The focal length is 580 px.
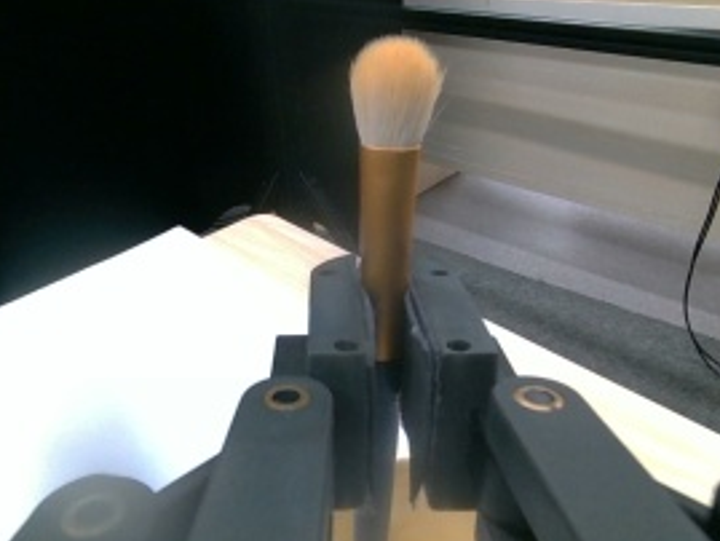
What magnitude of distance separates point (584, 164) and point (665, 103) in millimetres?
224

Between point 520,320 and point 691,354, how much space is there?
1.242ft

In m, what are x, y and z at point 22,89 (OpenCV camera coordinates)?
(-0.523, -0.280, 0.867)

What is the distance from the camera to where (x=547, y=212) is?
6.323 ft

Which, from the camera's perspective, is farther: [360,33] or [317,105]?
[317,105]

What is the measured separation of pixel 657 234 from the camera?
5.785 ft

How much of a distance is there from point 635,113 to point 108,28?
106.1 centimetres

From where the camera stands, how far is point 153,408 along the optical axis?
0.371m

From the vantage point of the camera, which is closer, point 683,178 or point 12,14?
point 12,14

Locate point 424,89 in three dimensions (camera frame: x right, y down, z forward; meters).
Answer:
(0.009, -0.025, 0.082)

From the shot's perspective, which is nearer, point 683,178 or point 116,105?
point 116,105

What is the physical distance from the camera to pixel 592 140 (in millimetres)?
1362

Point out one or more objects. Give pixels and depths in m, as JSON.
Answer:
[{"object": "brush", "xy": [386, 162], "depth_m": 0.086}]

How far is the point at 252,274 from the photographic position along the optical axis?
496mm

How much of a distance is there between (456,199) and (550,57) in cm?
75.2

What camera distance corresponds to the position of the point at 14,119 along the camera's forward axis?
872 mm

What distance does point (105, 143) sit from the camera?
1003 mm

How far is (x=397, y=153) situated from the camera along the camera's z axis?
8.5 cm
